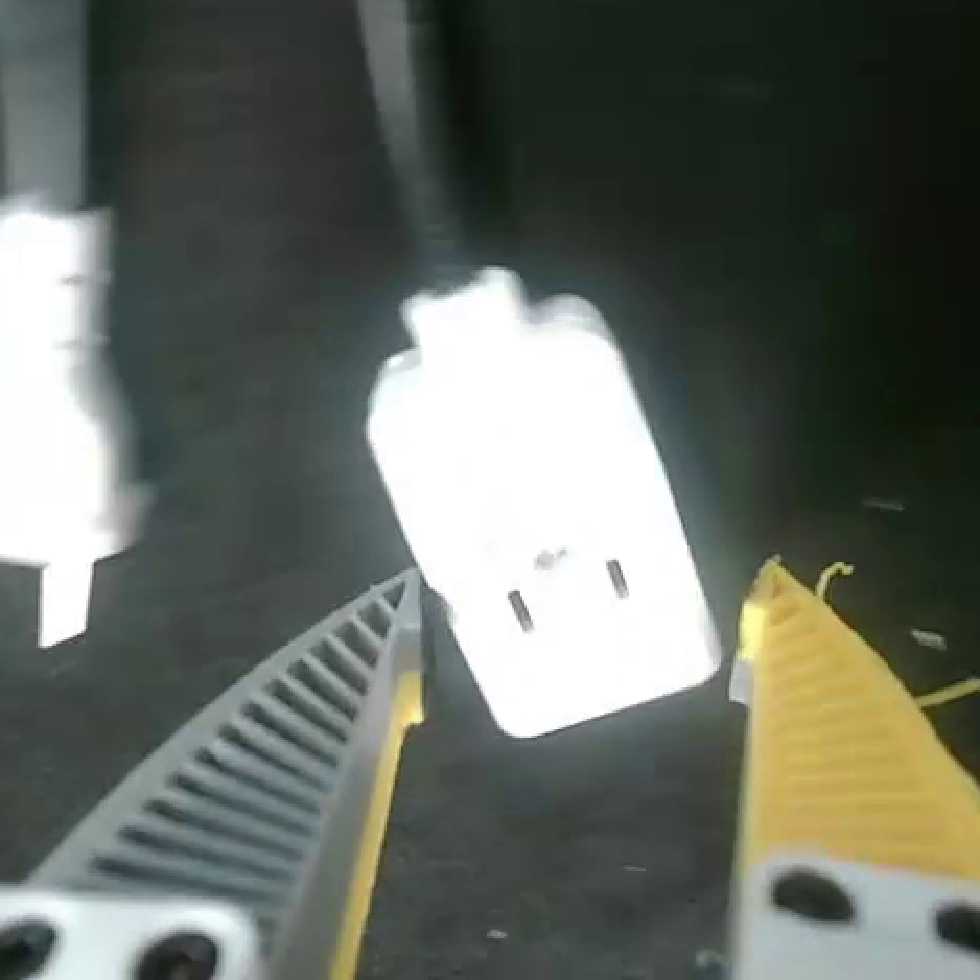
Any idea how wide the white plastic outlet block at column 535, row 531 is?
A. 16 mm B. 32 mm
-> B
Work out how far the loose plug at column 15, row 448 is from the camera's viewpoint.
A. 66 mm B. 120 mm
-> B
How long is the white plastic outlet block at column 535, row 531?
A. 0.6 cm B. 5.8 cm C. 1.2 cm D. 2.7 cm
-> B
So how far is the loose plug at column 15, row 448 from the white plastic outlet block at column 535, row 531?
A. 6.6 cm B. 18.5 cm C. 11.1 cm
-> A
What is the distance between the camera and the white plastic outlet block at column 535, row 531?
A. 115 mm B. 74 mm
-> A
